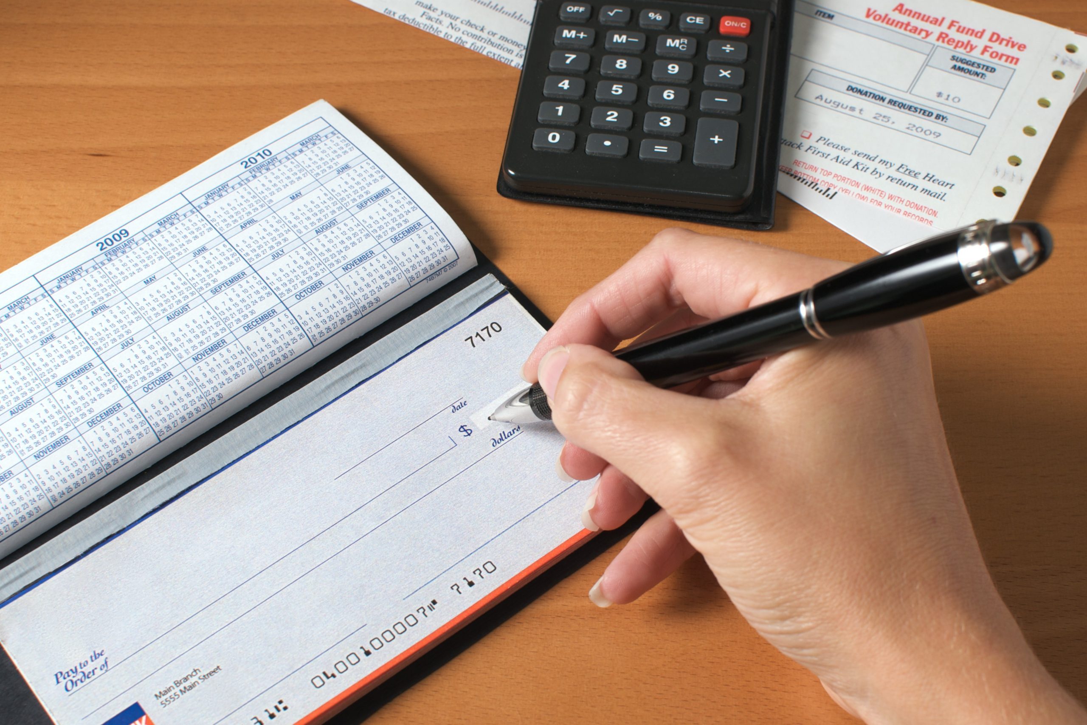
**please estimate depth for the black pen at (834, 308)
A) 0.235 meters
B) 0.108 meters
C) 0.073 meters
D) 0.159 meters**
A)

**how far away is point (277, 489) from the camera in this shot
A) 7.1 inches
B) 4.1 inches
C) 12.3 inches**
C)

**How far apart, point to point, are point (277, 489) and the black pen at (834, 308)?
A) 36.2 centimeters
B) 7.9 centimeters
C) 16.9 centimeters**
C)

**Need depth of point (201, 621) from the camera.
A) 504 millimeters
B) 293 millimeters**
B)

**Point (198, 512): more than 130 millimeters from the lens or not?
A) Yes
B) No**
A)

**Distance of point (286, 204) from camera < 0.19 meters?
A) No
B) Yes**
A)

